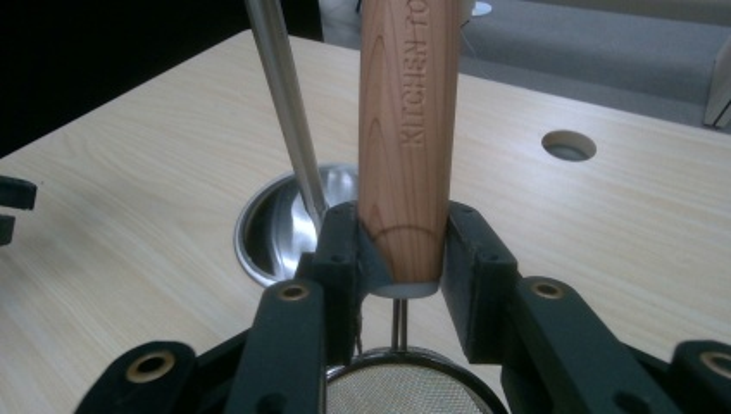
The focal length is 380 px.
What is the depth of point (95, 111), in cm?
49.8
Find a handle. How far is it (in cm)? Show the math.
Pixel: (406, 130)
Edges: (359, 145), (451, 150)
Span in pixels = sqrt((451 - 359)**2 + (150 - 145)**2) = 92 px
True span ~ 2.2 cm
Depth = focal length * true span / span in pixels = 380 * 2.2 / 92 = 9.1 cm
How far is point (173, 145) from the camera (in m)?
0.43
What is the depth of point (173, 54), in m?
1.21
